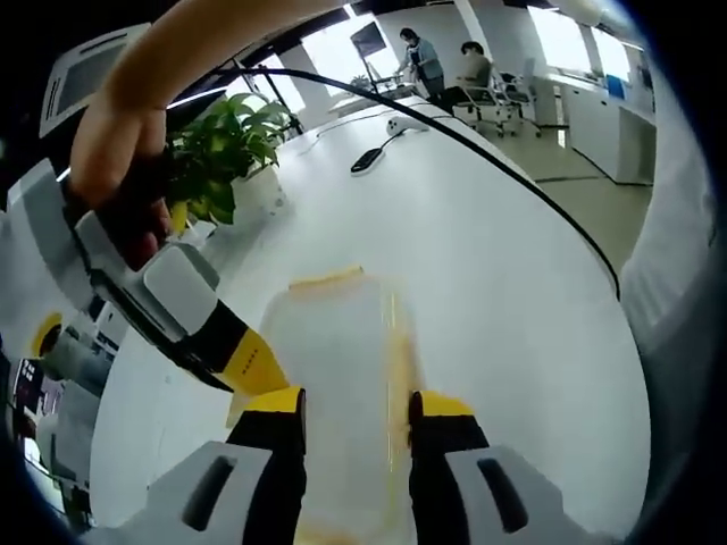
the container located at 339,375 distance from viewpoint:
0.204 metres
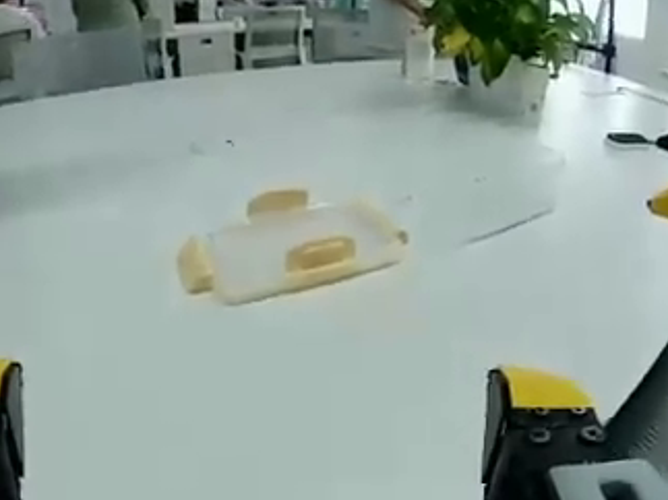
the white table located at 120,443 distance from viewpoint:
0.213 metres
